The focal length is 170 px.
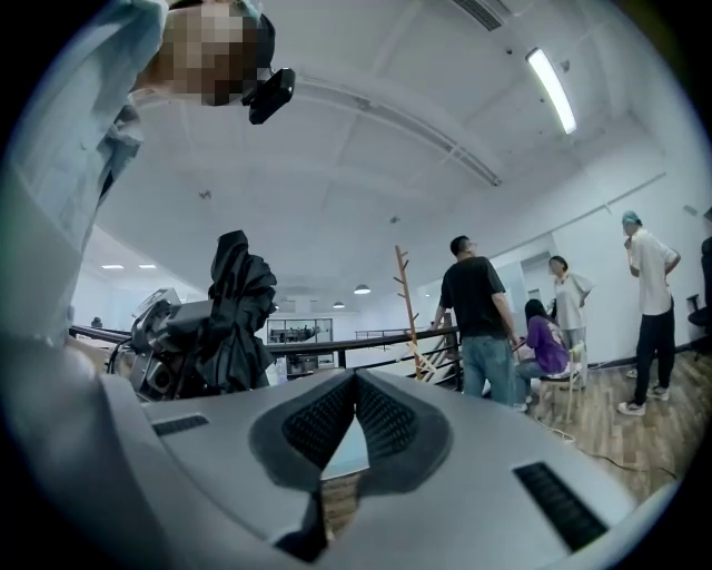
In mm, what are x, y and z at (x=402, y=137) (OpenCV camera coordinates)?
(692, -2264, 2045)

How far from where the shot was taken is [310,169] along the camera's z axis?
260.0 cm

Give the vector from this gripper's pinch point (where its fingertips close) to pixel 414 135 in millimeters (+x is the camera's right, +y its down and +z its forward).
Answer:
(811, -2154, 1721)

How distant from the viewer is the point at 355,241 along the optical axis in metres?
5.002

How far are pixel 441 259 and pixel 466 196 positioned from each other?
1664mm

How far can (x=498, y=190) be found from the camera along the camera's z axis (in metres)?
2.518

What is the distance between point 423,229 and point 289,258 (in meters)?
4.400

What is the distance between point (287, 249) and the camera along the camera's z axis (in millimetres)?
5063

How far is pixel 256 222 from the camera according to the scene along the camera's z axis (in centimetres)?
369.6

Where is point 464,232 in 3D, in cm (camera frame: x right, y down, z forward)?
(245.8, -120.2, 336.8)

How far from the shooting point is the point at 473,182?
2798 mm

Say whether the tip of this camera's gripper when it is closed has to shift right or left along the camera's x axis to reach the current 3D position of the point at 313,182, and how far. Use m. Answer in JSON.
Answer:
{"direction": "left", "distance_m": 0.839}

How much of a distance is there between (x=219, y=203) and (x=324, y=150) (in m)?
2.482

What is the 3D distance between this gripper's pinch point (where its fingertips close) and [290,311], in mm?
7234

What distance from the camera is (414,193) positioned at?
10.707 feet

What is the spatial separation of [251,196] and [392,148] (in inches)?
112.65

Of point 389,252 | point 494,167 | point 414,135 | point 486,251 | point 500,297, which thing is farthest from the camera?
point 389,252

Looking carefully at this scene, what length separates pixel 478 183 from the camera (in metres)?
2.808

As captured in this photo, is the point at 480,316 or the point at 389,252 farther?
the point at 389,252

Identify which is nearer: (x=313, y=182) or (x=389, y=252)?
(x=313, y=182)

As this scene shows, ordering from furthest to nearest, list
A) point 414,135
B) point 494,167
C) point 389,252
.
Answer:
point 389,252, point 494,167, point 414,135

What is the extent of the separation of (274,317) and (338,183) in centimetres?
580.4

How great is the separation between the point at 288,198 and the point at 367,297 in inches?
188.38

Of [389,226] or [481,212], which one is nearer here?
[481,212]

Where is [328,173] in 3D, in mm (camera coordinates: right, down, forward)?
(-520, -2038, 2713)

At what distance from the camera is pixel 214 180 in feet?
7.359

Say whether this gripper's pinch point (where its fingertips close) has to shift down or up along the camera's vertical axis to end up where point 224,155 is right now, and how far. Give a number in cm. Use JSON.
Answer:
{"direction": "up", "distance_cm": 214.5}
